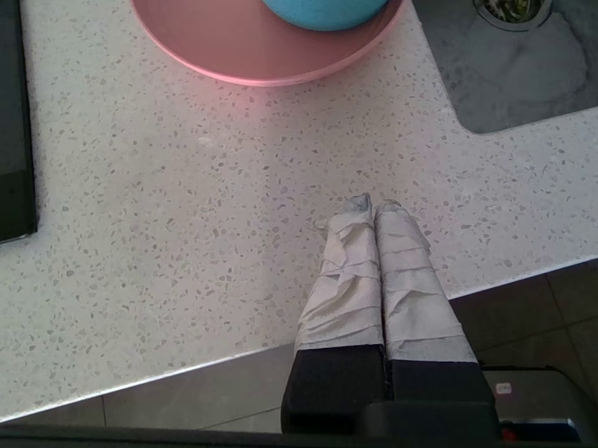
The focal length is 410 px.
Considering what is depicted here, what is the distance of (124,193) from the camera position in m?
0.282

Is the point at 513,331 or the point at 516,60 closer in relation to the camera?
the point at 516,60

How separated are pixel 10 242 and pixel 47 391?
0.100m

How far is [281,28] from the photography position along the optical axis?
0.304 metres

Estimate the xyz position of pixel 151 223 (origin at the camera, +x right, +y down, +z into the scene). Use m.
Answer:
(-0.096, 0.000, 0.274)

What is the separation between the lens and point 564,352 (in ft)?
3.444

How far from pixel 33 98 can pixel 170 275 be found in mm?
176

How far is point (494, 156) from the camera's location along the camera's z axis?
0.856 ft

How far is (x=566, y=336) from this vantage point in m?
1.064

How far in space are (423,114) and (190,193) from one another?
169 millimetres

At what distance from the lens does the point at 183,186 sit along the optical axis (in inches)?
10.99

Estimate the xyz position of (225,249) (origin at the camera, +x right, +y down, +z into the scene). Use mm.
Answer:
(-46, 17, 264)

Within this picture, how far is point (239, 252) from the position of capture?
0.263 metres

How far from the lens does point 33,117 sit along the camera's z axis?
306 mm

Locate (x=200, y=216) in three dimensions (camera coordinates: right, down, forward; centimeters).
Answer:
(-6.4, -0.5, 27.2)

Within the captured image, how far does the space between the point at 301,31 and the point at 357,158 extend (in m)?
0.110

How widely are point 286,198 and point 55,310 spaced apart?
0.533 ft

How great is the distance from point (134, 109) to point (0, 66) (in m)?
0.106

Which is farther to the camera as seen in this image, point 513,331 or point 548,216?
point 513,331

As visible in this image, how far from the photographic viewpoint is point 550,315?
108.8 centimetres
